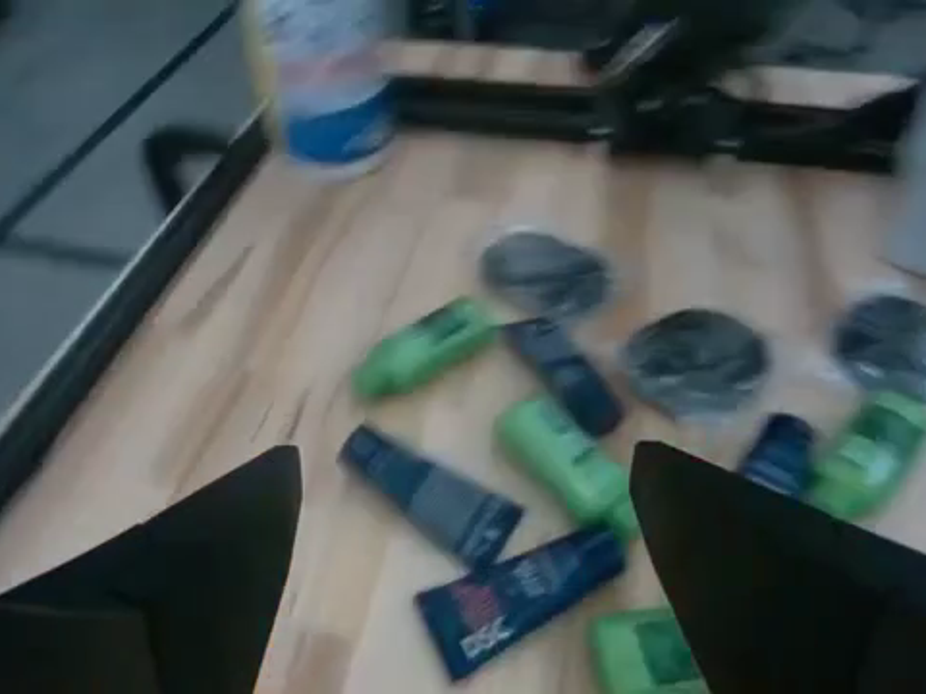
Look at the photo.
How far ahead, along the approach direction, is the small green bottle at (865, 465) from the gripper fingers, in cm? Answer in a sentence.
The gripper's remaining advance to be level with the small green bottle at (865, 465) is 19.8cm.
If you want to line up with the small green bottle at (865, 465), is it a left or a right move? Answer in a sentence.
With respect to the fingers, the small green bottle at (865, 465) is located on the right.
